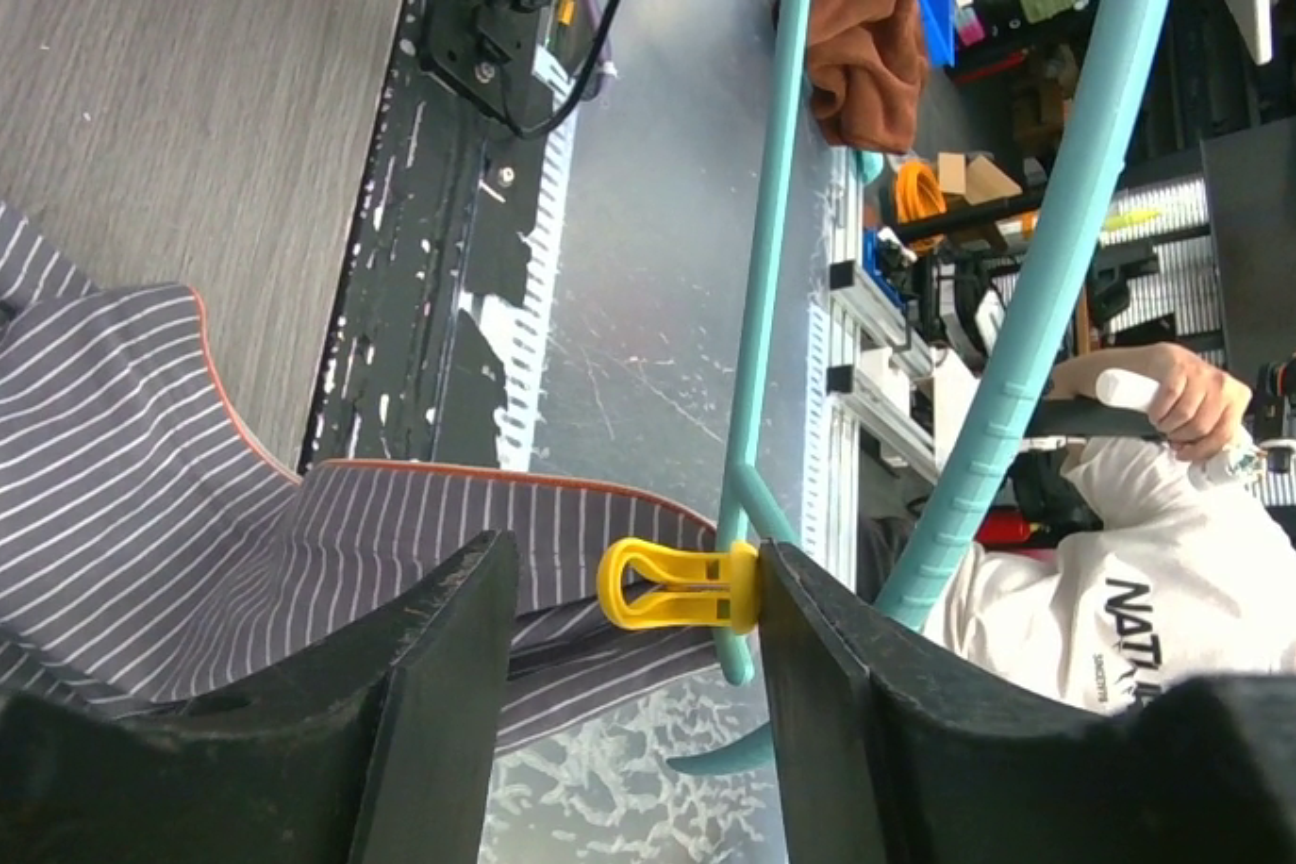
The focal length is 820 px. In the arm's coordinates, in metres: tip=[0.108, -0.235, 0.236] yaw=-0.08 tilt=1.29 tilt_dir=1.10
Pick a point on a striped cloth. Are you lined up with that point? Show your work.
Striped cloth: pixel (131, 564)
Going straight down, the gripper lands at: (631, 555)
Gap right in the image ≈ -0.005 m
Gap up in the image ≈ 0.009 m
Image right, in the arm's axes = (cos(yaw), sin(yaw)) = (cos(-0.08), sin(-0.08)) = (0.997, -0.080)
Image up, in the arm's axes = (-sin(yaw), cos(yaw)) = (0.080, 0.997)
Move = gap right * image right + gap up * image up = -0.005 * (0.997, -0.080) + 0.009 * (0.080, 0.997) = (-0.004, 0.009) m
Target = tip + move = (0.108, -0.235) + (-0.004, 0.009) = (0.104, -0.226) m
Length of the move = sqrt((-0.004)^2 + 0.009^2) = 0.010 m
Lined up (within 0.02 m)? 0.010 < 0.02, so yes
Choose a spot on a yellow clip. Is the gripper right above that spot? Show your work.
Yellow clip: pixel (702, 595)
Going straight down, the gripper lands at: (631, 555)
Gap right in the image ≈ 0.005 m
Gap up in the image ≈ -0.008 m
Image right, in the arm's axes = (cos(yaw), sin(yaw)) = (cos(-0.08), sin(-0.08)) = (0.997, -0.080)
Image up, in the arm's axes = (-sin(yaw), cos(yaw)) = (0.080, 0.997)
Move = gap right * image right + gap up * image up = 0.005 * (0.997, -0.080) + (-0.008) * (0.080, 0.997) = (0.004, -0.008) m
Target = tip + move = (0.108, -0.235) + (0.004, -0.008) = (0.112, -0.243) m
Length of the move = sqrt(0.004^2 + (-0.008)^2) = 0.009 m
Lined up (within 0.02 m)? 0.009 < 0.02, so yes
